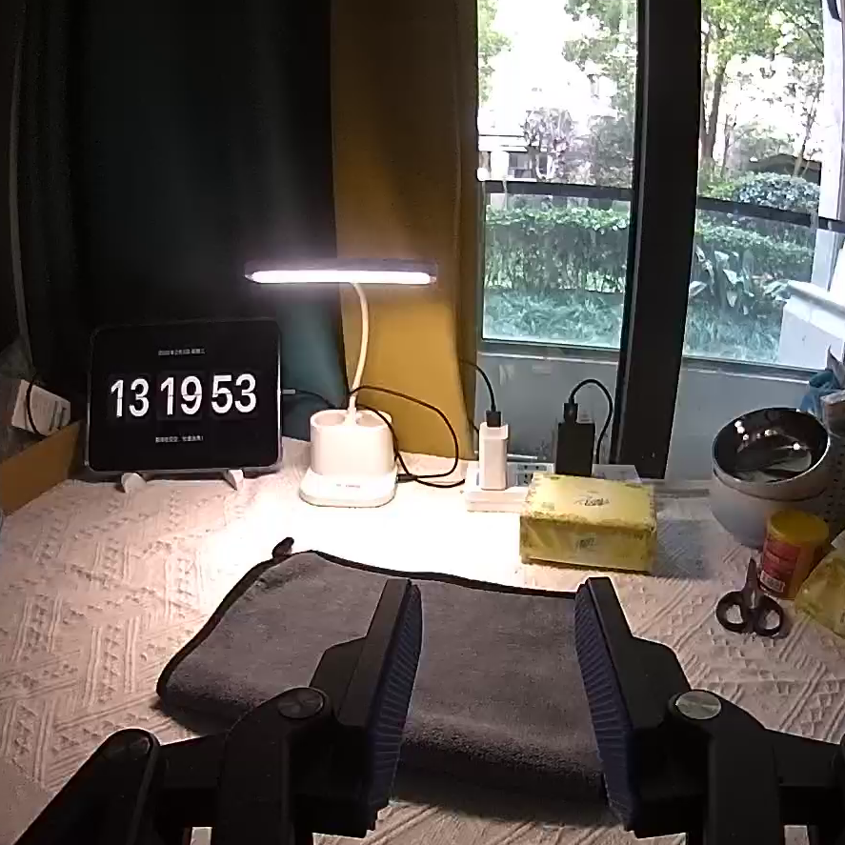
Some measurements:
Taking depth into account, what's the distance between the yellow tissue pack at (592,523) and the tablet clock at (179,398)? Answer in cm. It comes to 48.7 cm.
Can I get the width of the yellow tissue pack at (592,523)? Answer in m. roughly 0.118 m
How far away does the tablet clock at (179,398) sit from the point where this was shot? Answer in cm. Estimated at 62.0 cm.
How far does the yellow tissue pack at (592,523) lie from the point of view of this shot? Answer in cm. Maybe 49.7 cm.
